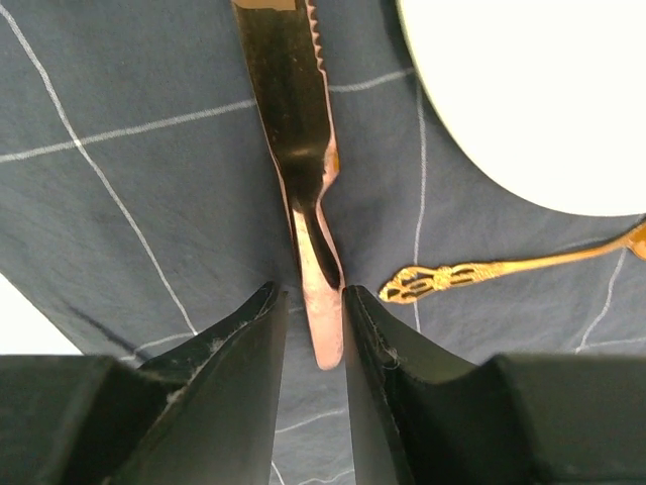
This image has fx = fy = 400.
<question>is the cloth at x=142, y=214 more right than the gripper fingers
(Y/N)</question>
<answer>N.</answer>
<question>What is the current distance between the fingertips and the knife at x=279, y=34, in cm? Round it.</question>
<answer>9</answer>
